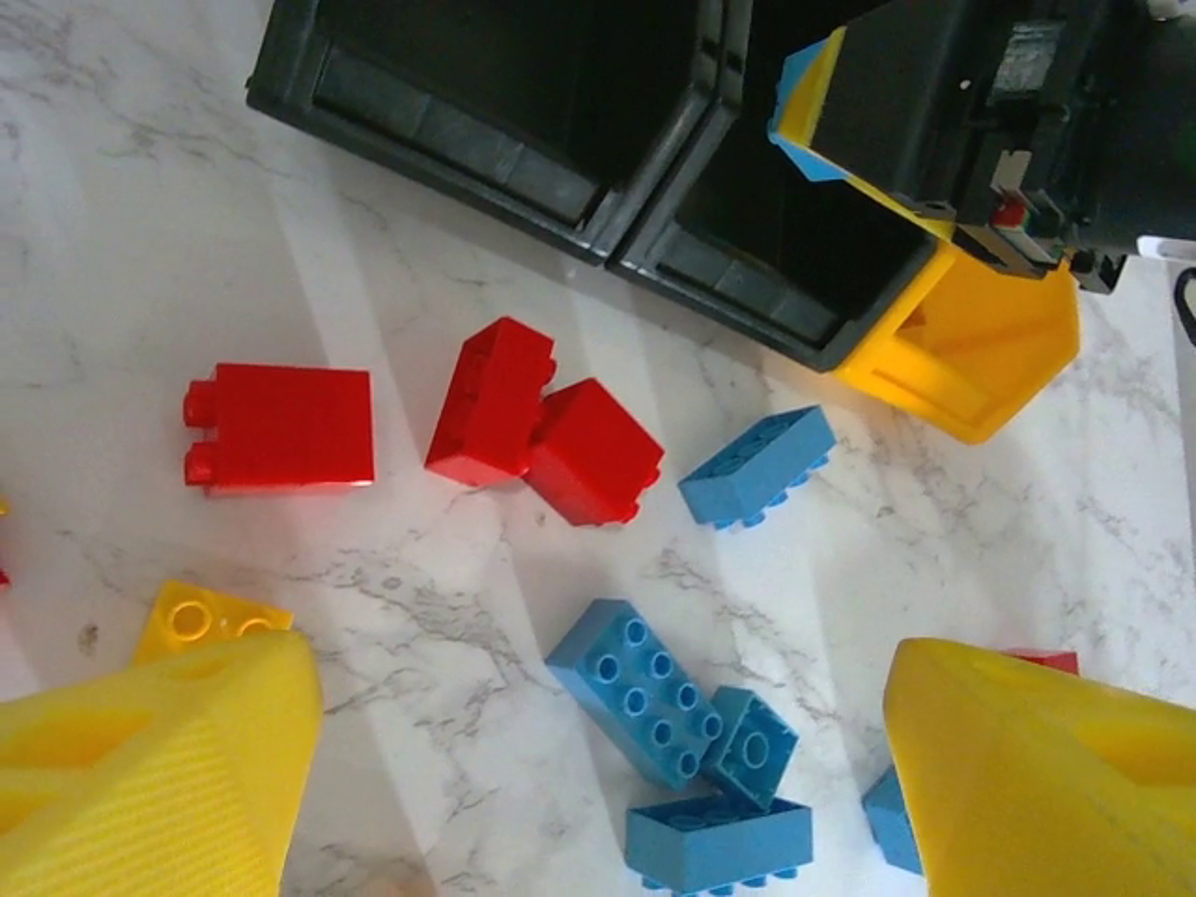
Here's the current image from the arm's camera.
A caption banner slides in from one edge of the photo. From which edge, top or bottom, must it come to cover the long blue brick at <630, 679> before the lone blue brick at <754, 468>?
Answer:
bottom
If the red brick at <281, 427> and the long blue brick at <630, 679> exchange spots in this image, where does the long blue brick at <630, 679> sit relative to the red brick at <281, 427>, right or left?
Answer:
left
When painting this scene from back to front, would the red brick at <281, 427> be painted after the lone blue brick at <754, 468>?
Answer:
yes
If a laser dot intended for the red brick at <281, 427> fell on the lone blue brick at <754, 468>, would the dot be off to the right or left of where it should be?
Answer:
right
